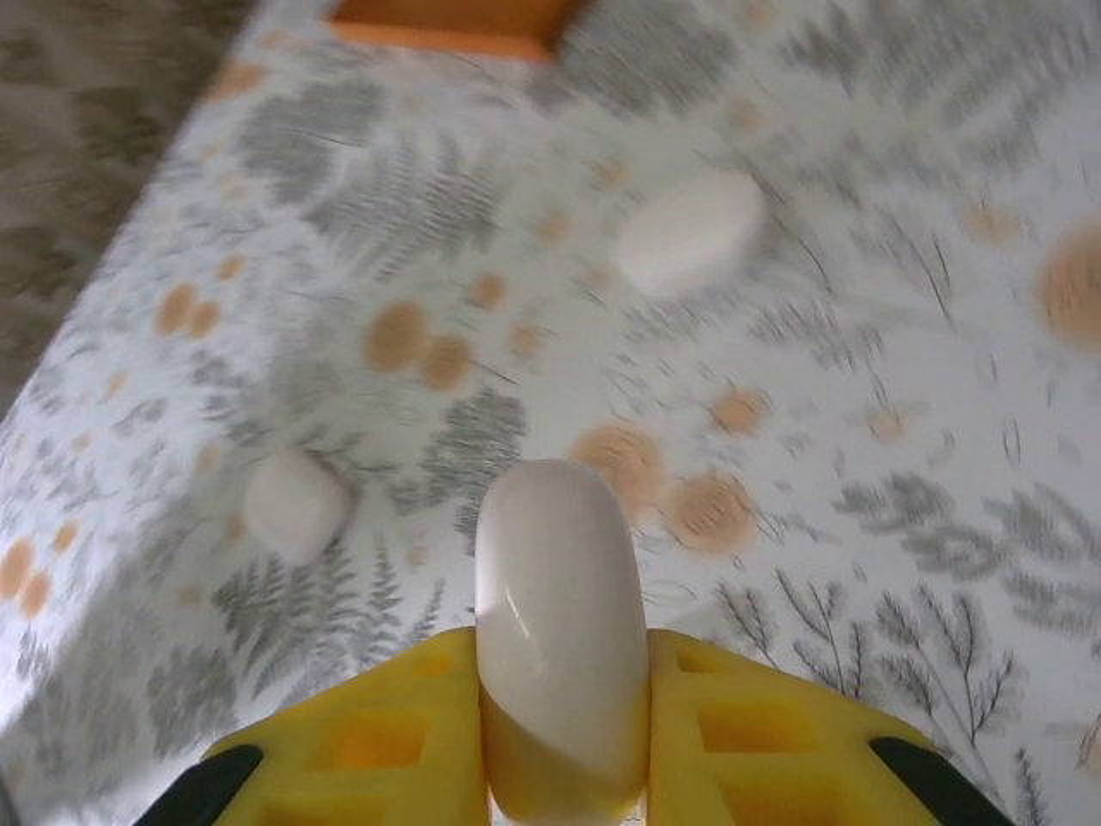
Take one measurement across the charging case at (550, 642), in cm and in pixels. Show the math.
Physical span: about 2.0 cm
Edge pixels: (475, 642), (647, 642)
Span in pixels = 647 - 475 = 172 px
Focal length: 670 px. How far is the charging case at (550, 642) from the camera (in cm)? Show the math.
Depth = focal length * physical span / span in pixels = 670 * 2.0 / 172 = 7.8 cm
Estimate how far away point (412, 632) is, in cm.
27.7
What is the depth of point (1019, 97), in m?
0.232
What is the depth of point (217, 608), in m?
0.338
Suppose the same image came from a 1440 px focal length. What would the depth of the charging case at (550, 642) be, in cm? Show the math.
Depth = focal length * physical span / span in pixels = 1440 * 2.0 / 172 = 16.7 cm
